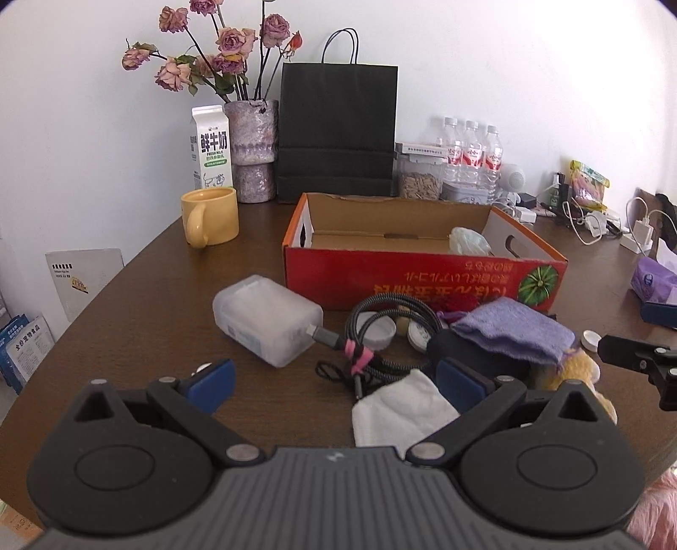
[request] Keeping the pale green crumpled bag at column 468, row 242 where it is, which way must the milk carton at column 211, row 147 be moved to reach it, right or left?
[reply] right
[request] If the robot picked up the black paper bag at column 337, row 130, which way would it have to carry it in the image to reach the pale green crumpled bag at column 468, row 242, down or up?
[reply] down
[request] On screen, must the translucent white case at column 267, row 320 move down or up to reach the milk carton at column 211, row 147?
[reply] up
[request] Moving the white folded cloth at column 402, row 408 so it sits at the yellow mug: farther from the camera, or closer to the camera?
[reply] farther
